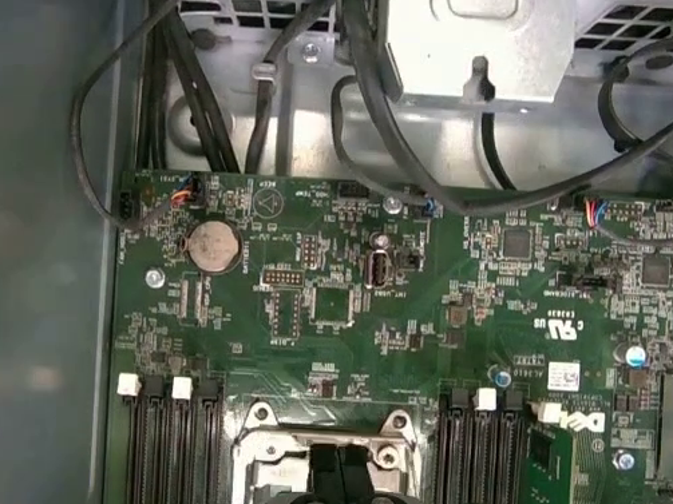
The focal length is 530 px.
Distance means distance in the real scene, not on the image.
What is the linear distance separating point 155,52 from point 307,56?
65 millimetres

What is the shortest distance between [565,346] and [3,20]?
8.73 inches

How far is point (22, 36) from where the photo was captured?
0.141 m

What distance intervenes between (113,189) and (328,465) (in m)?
0.135

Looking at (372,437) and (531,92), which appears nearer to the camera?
(531,92)

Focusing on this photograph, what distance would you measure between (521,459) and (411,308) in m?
0.073

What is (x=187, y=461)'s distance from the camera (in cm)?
20.8

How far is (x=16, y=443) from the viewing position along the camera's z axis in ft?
0.482

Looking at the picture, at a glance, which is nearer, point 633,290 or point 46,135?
point 46,135

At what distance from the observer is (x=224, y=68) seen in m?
0.233

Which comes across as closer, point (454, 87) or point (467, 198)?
point (454, 87)

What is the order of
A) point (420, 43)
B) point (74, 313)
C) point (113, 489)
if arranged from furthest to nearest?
point (113, 489)
point (74, 313)
point (420, 43)

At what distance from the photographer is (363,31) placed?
148mm

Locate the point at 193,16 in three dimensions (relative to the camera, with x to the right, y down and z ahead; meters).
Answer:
(-0.058, -0.095, 0.212)

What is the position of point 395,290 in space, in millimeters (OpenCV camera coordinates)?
(24, 16, 217)

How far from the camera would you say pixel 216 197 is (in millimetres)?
214

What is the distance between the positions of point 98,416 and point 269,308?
8.0 centimetres

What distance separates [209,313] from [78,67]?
0.332 feet

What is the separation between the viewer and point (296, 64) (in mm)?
231

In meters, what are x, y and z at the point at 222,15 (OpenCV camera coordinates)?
(-0.046, -0.095, 0.212)

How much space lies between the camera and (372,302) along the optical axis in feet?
0.708

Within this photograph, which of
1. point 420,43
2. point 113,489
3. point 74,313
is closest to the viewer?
point 420,43

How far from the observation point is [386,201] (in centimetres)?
21.6
